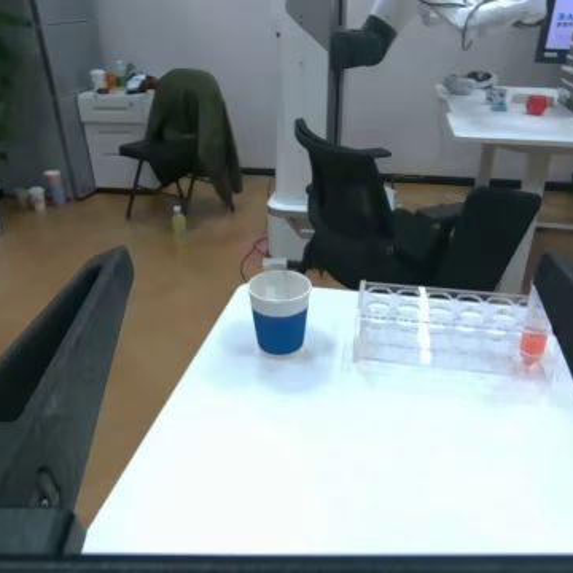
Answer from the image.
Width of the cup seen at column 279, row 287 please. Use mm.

62 mm

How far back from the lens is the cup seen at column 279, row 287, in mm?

644 mm

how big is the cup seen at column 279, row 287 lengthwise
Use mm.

103 mm

